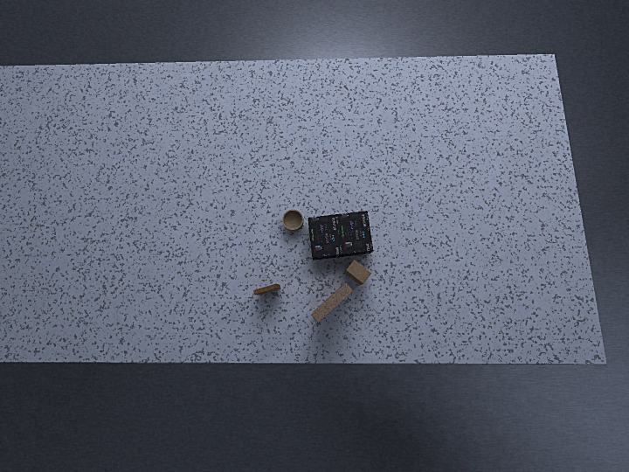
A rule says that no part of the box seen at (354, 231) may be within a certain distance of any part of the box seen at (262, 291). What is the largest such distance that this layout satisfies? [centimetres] Approximately 9.2 centimeters
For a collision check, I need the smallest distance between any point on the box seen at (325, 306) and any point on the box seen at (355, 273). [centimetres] Approximately 2.6 centimeters
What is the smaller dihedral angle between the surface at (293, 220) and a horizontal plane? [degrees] Approximately 0 degrees
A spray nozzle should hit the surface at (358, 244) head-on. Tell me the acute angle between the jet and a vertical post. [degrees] Approximately 0 degrees
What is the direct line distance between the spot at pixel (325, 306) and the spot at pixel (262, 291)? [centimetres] Approximately 15.3 centimeters
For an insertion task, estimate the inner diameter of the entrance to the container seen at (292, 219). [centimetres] Approximately 4.3 centimeters
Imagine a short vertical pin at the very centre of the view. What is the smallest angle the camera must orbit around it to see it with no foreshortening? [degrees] Approximately 79 degrees
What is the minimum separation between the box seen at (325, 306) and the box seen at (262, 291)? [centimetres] Approximately 8.7 centimeters
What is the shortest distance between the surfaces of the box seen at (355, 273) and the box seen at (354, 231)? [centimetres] Approximately 1.6 centimeters
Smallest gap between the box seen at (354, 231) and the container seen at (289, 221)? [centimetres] Approximately 1.1 centimeters
